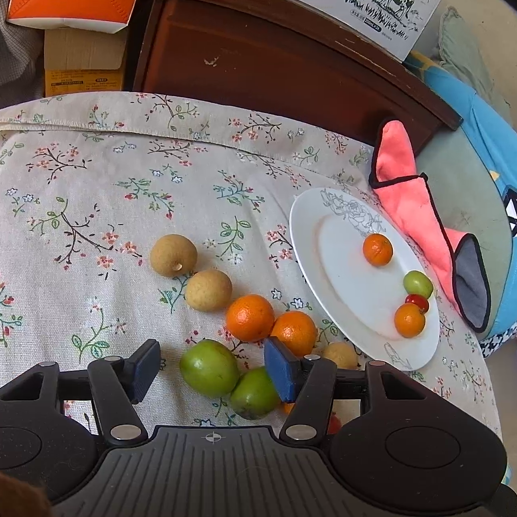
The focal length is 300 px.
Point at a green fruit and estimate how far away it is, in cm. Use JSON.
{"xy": [208, 366], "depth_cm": 15.0}
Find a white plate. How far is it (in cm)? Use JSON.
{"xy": [330, 223], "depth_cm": 28.2}
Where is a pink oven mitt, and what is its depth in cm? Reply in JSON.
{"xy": [453, 253], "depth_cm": 30.9}
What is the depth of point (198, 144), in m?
0.297
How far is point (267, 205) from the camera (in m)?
0.266
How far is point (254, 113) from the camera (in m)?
0.296
